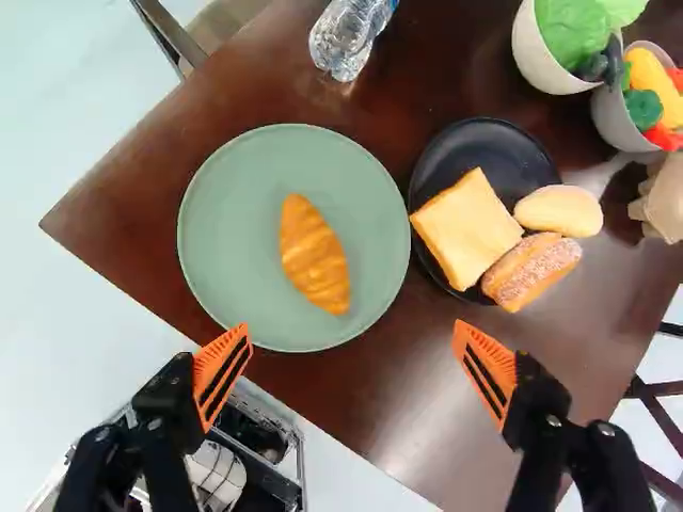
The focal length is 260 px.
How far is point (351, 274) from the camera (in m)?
0.308
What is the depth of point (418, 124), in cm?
33.4
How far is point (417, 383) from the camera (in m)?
0.337
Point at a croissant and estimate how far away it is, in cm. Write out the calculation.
Position in the image: (312, 251)
Edges: (303, 196), (321, 307)
Apparent span = √((321 − 303)² + (307 − 196)²) = 112 px
Actual span ≈ 12.1 cm
Depth = focal length × actual span / apparent span = 260 × 12.1 / 112 = 28.1 cm
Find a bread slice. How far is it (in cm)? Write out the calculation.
Position in the image: (465, 226)
Edges: (441, 192), (491, 264)
Apparent span = √((491 − 441)² + (264 − 192)²) = 88 px
Actual span ≈ 10.8 cm
Depth = focal length × actual span / apparent span = 260 × 10.8 / 88 = 31.9 cm
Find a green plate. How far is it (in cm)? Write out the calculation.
Position in the image: (228, 219)
Edges: (177, 238), (409, 238)
Apparent span = 409 − 177 = 232 px
Actual span ≈ 25.2 cm
Depth = focal length × actual span / apparent span = 260 × 25.2 / 232 = 28.2 cm
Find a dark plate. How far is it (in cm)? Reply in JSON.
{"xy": [515, 164], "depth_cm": 36.3}
